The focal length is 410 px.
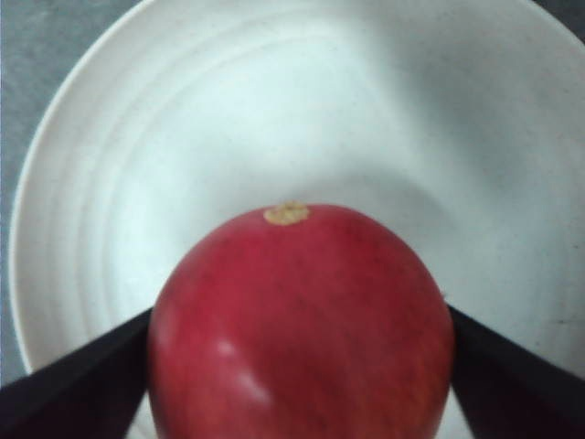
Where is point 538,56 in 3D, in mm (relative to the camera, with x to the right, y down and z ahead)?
(78, -53, 135)

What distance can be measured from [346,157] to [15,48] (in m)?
0.13

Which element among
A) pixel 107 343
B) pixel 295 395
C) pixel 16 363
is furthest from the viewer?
pixel 16 363

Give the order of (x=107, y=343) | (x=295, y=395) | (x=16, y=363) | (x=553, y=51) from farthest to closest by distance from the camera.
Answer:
(x=16, y=363) → (x=553, y=51) → (x=107, y=343) → (x=295, y=395)

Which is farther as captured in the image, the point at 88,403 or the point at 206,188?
the point at 206,188

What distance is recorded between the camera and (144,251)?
0.506ft

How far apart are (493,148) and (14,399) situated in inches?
5.68

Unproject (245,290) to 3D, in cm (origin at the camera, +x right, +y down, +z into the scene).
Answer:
(-1.1, 1.5, 8.4)

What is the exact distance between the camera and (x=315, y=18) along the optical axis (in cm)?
14.2

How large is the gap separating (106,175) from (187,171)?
1.16 inches

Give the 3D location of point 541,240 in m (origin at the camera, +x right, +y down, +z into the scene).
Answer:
(0.081, 0.008, 0.139)

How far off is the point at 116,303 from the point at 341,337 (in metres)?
0.11

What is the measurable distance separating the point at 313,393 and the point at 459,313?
0.194 feet

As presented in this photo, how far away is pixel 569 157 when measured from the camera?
13.7cm

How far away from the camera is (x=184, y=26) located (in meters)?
0.15

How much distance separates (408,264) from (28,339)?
0.436 ft

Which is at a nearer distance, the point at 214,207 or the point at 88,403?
the point at 88,403

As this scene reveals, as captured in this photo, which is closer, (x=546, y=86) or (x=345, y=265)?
(x=345, y=265)

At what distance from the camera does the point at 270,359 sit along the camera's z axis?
3.01 inches

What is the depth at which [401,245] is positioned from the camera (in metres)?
0.10

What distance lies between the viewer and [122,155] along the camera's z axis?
0.493 feet

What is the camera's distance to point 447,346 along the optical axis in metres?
0.10

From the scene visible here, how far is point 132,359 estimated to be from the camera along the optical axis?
101 millimetres
